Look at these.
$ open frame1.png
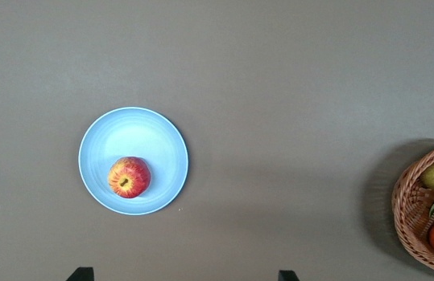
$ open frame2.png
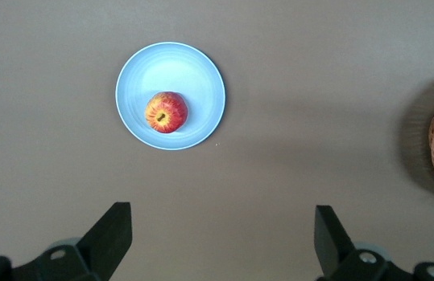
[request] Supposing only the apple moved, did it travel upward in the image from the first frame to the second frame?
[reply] yes
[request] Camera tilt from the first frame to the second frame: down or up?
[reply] down
